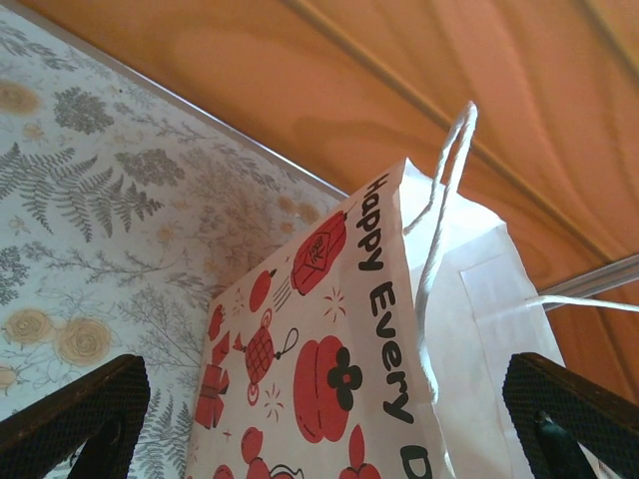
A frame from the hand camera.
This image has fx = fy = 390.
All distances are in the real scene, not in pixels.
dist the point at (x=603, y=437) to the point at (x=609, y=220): 806 millimetres.
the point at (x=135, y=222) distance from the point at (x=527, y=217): 659 millimetres.
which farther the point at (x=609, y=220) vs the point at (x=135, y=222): The point at (x=609, y=220).
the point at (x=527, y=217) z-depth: 719 millimetres.
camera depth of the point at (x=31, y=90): 390 millimetres.
